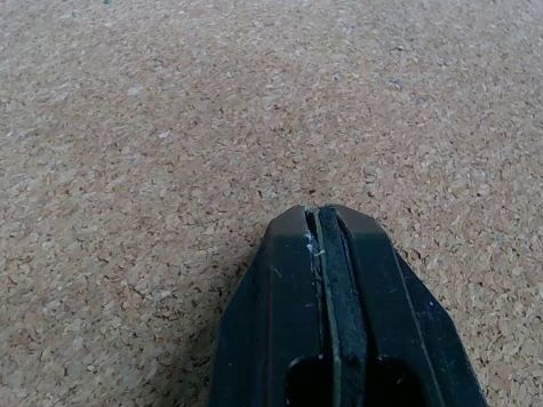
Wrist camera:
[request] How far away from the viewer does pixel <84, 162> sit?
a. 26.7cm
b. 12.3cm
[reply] b
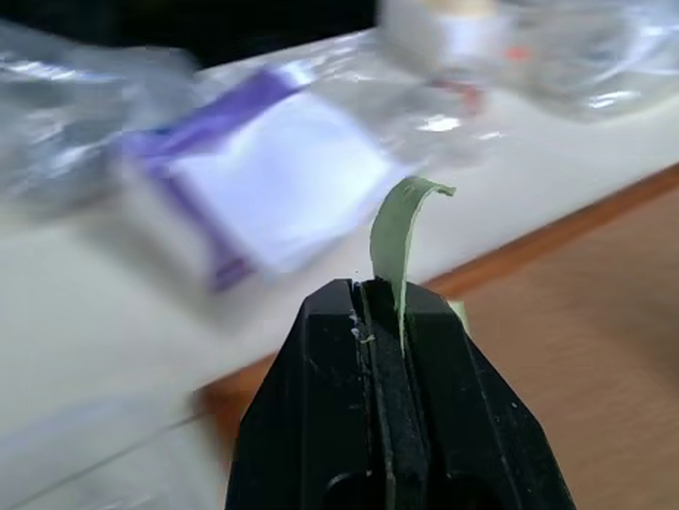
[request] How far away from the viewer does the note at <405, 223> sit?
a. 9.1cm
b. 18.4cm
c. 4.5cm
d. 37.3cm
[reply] a
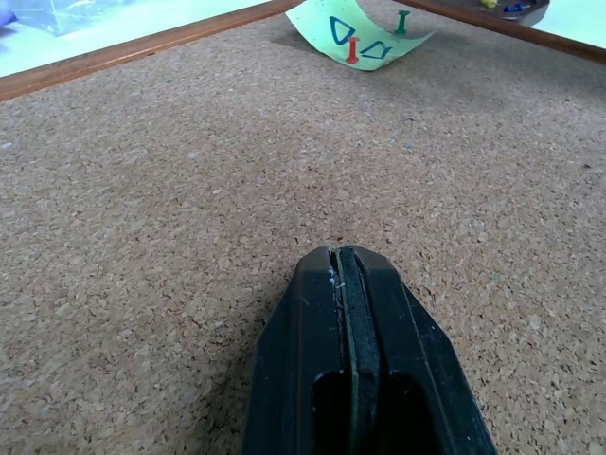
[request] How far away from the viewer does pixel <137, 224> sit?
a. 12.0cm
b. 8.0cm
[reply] a
